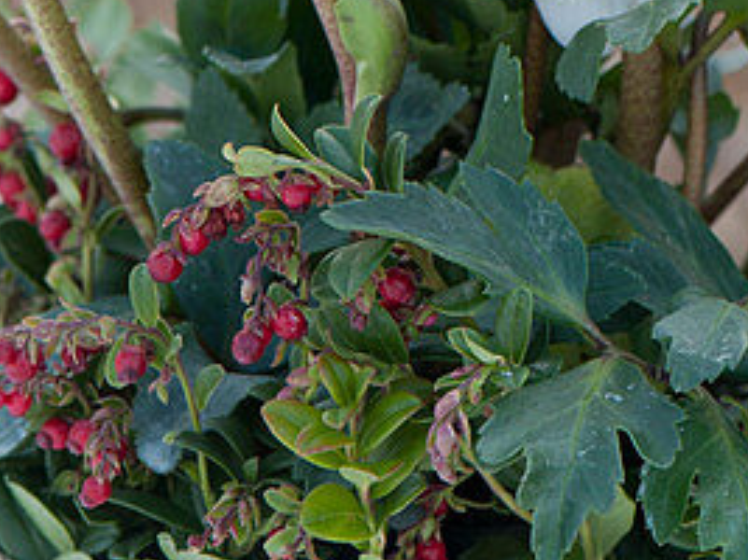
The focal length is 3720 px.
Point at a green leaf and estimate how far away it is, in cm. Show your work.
Pixel: (483, 236)
Opposite edges: (326, 208), (584, 267)
Apparent span = sqrt((584 - 326)^2 + (267 - 208)^2) = 265 px
Actual span: about 5.1 cm
Depth = focal length * actual span / apparent span = 3720 * 5.1 / 265 = 71.6 cm
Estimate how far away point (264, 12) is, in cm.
81.4
